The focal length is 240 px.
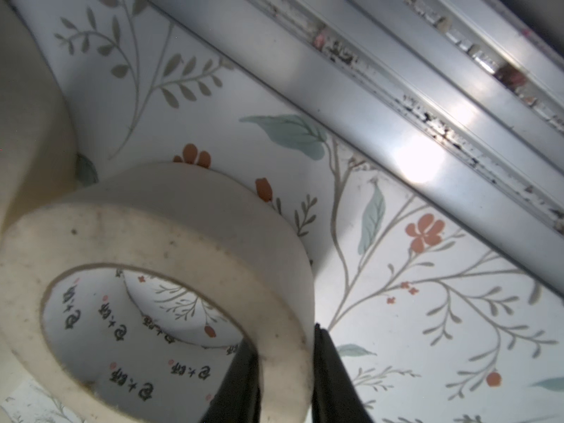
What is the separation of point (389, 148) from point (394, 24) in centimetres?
4.3

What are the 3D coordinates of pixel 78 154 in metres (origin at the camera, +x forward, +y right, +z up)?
(0.104, -0.087, 0.023)

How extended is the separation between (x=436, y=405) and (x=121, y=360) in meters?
0.17

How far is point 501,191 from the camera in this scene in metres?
0.10

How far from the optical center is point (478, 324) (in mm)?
111

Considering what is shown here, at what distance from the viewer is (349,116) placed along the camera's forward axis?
0.09 meters

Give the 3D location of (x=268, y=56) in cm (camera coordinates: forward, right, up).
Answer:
(8.7, -0.5, 5.3)

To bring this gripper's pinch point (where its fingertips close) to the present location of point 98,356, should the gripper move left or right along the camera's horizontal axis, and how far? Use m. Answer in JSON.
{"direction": "left", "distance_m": 0.084}

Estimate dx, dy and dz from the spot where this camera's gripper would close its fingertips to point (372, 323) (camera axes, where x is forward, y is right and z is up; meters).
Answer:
(0.022, 0.041, -0.003)

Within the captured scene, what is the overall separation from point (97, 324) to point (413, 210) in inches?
5.71

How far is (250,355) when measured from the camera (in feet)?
0.25

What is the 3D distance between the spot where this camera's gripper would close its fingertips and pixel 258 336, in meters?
0.03

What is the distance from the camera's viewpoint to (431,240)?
100 mm

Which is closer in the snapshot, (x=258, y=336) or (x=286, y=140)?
(x=258, y=336)

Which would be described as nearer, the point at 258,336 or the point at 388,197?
the point at 258,336

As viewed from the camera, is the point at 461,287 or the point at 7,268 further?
the point at 461,287

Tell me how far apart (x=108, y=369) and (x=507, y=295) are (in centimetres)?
18.1

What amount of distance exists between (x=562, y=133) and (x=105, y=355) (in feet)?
0.70

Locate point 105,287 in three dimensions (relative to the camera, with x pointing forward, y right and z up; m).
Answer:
(0.111, -0.080, -0.032)

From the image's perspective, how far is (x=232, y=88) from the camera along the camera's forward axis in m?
0.09

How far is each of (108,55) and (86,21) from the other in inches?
0.43

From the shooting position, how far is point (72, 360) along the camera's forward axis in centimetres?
10.1

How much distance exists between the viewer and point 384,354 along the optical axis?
123 mm

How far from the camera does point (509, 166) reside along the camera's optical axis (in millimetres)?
97

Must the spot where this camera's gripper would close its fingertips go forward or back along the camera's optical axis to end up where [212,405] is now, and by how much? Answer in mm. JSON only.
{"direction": "back", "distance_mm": 34}
